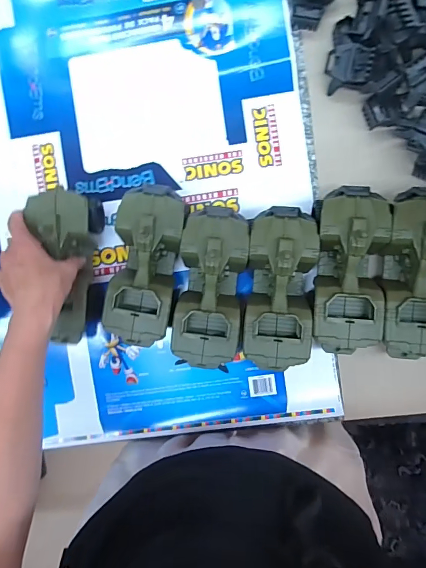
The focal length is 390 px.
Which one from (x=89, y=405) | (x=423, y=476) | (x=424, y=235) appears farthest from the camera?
(x=423, y=476)

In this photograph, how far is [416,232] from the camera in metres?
0.424

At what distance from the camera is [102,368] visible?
527mm

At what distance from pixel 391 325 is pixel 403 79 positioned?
0.958 feet

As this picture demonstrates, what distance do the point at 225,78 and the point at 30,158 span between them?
0.278 m

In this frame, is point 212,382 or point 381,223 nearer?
point 381,223

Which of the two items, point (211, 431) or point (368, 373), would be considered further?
point (368, 373)

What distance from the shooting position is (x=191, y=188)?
507mm

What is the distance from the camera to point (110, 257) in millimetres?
522

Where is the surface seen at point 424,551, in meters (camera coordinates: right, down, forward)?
(0.532, 0.673, 0.971)

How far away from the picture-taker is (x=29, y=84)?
1.688 ft

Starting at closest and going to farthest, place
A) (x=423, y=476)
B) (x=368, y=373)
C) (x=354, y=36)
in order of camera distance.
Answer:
(x=354, y=36), (x=368, y=373), (x=423, y=476)

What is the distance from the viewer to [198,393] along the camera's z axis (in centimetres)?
52.3

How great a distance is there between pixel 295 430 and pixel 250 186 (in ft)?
1.065

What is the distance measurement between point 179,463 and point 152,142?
0.394 m

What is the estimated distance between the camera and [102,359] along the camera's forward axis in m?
0.526

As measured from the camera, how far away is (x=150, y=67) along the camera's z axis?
1.658 feet

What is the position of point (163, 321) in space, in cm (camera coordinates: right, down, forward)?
(-5.8, 4.4, 45.3)

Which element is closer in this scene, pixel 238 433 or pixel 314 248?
pixel 314 248

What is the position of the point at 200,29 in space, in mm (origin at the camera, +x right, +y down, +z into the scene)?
(-16, -328, 497)

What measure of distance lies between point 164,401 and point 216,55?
1.510 feet

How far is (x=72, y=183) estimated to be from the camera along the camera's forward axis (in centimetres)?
51.6

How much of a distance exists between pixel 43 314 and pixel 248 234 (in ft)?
0.772
